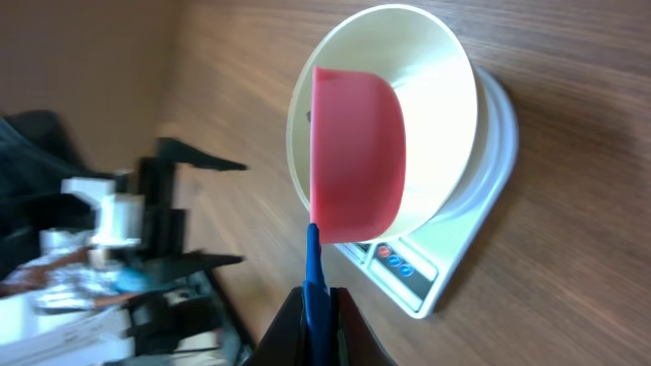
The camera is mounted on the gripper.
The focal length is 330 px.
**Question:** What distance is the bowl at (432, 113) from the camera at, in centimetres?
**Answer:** about 26.2 centimetres

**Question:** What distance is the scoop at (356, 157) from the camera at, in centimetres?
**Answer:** about 12.1 centimetres

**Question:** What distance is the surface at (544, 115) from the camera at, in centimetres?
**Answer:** about 24.1 centimetres

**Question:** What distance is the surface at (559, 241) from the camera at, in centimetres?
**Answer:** about 23.5 centimetres

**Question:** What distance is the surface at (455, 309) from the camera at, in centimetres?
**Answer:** about 29.2 centimetres

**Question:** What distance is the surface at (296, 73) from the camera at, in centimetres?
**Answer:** about 45.6 centimetres

